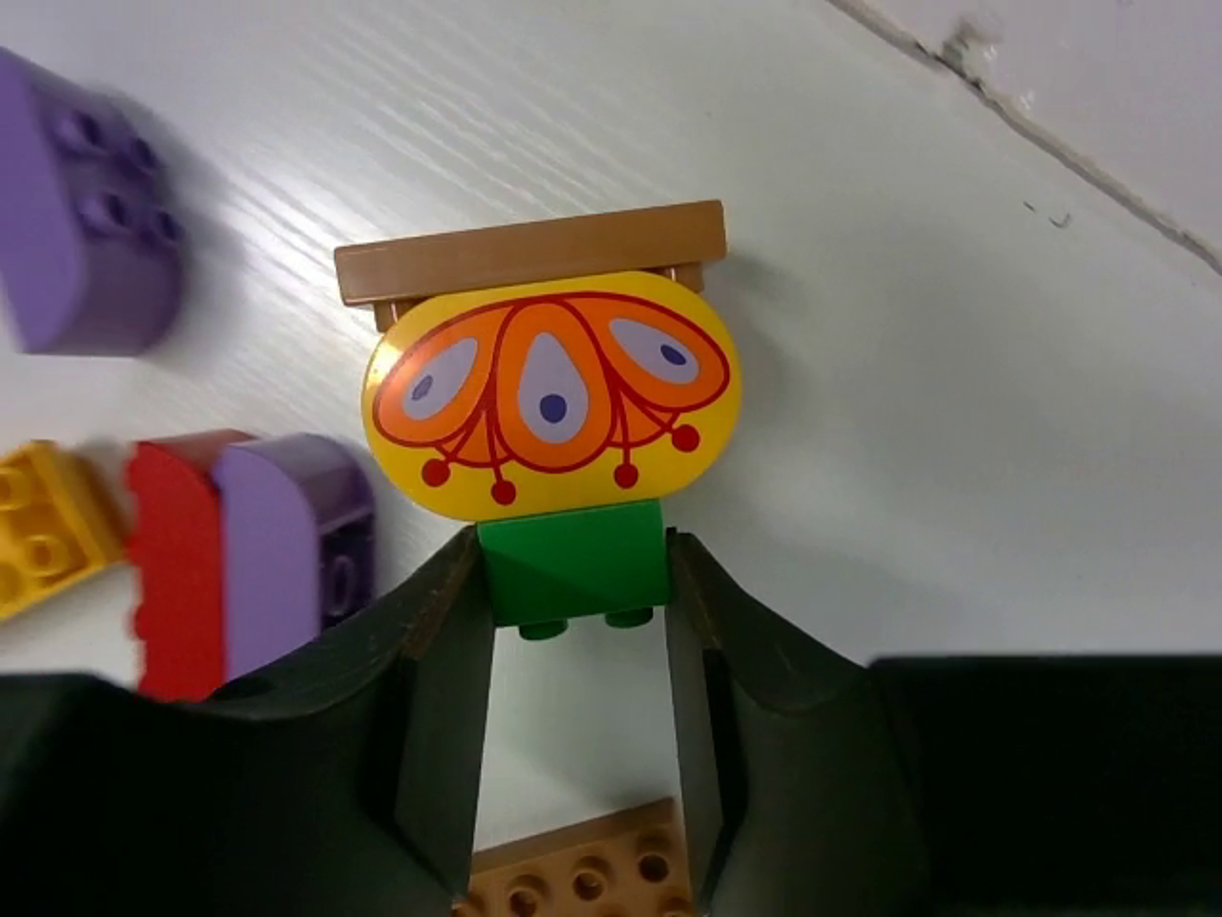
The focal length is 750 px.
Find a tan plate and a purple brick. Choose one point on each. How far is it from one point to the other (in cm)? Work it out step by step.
Tan plate: at (531, 255), depth ≈ 12.3 cm
Purple brick: at (77, 230), depth ≈ 14.3 cm
Difference across the image ≈ 9.1 cm
Depth difference = 14.3 - 12.3 = 2.0 cm
Straight-line distance = √(difference across the image² + depth difference²) = √(9.1² + 2.0²) = 9.3 cm
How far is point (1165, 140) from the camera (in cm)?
15.5
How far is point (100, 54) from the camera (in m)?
0.168
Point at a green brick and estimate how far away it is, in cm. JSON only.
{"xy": [575, 558], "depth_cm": 13.2}
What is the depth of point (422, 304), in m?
0.123
